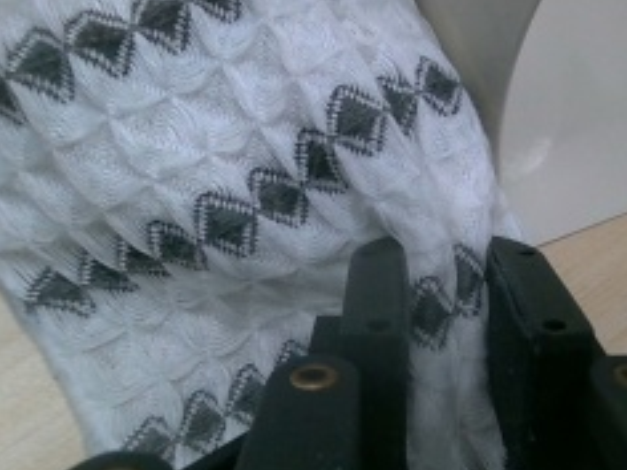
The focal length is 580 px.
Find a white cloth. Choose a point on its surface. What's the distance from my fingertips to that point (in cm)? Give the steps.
Where the fingertips would meet: pixel (437, 288), depth ~ 11.4 cm
White cloth: pixel (224, 181), depth ~ 9.1 cm
Forward = object depth - fingertip depth = 9.1 - 11.4 = -2.3 cm
Right of the fingertips ~ -3.5 cm
Down from the fingertips ~ -1.8 cm
Straight-line distance = sqrt(forward**2 + right**2 + down**2) = sqrt((-2.3)**2 + (-3.5)**2 + (-1.8)**2) = 4.6 cm
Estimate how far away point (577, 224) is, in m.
0.14
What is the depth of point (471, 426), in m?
0.09
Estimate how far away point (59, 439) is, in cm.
10.5
